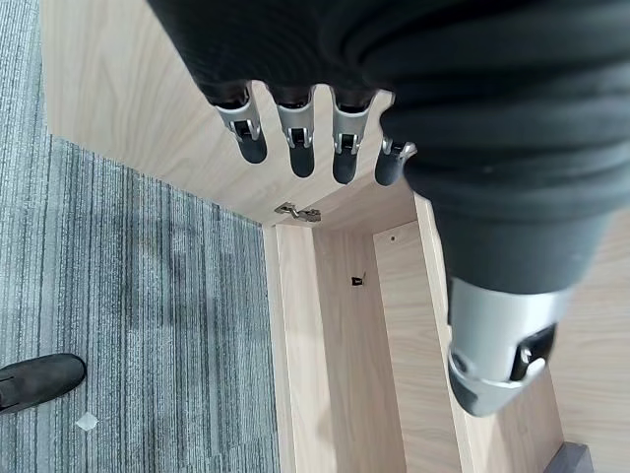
(1) What is the depth value of the point at x=71, y=232? Round it.
Solution: 21 inches.
(2) Find the depth of the point at x=268, y=413. Round it.
Solution: 27 inches.
(3) Compute the depth of the point at x=462, y=300 in camera coordinates. Round it.
Solution: 3 inches.
(4) What's the camera-distance offset of the point at x=265, y=283 beyond the point at x=146, y=79? Round it.
Solution: 14 inches.
(5) does the camera sit more than 2 inches from the point at x=508, y=216
True or false?
Solution: True.
(6) From the camera, how far is the point at x=457, y=244? Round it.
Solution: 3 inches.
(7) How far is the point at x=268, y=413 from the point at x=508, y=216? Round it.
Solution: 29 inches.
